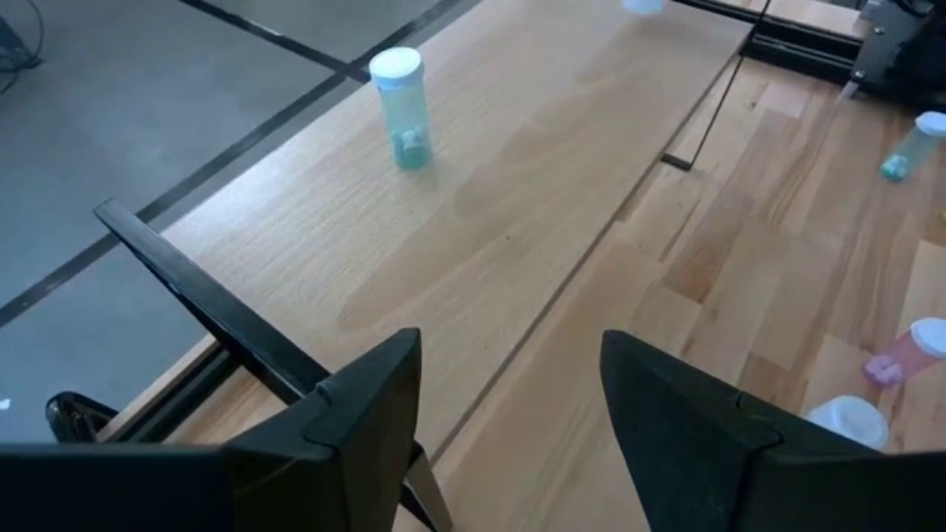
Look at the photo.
Check whether the end effector's approach axis comes within 2 inches of the green-capped bottle at (401, 107). No.
how far forward must the claw go to be level with the board at (488, 209)
Give it in inches. No need to be exact. 6
how far do the fingers have to go forward to get to the green-capped bottle at (401, 107)
Give it in inches. No need to be exact. 7
